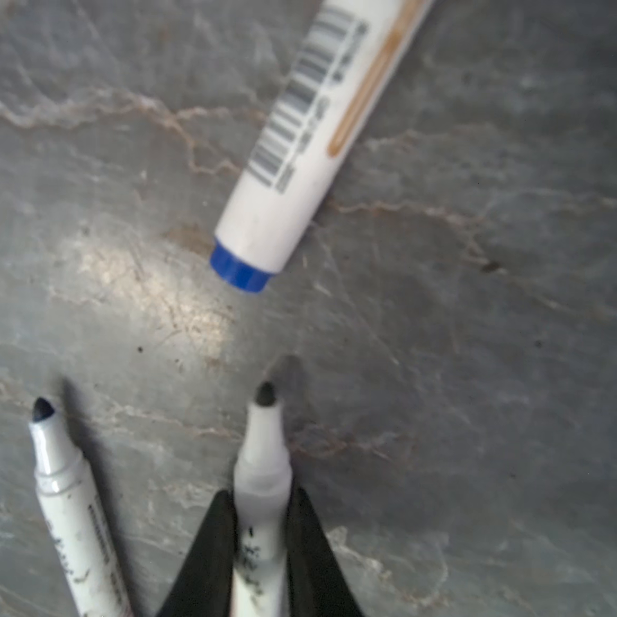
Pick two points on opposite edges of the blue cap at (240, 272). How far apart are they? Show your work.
Actual size ≈ 1.1 cm
Edges: (211, 255), (263, 286)
Size in the image = √((263 − 211)² + (286 − 255)²) = 61 px
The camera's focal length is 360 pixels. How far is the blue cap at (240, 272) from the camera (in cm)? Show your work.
Distance = focal length × actual size / size in the image = 360 × 1.1 / 61 = 6.5 cm
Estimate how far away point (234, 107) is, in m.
0.066
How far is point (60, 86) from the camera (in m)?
0.071
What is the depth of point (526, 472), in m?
0.081
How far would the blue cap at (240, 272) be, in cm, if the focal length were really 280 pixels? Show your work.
Distance = focal length × actual size / size in the image = 280 × 1.1 / 61 = 5.0 cm
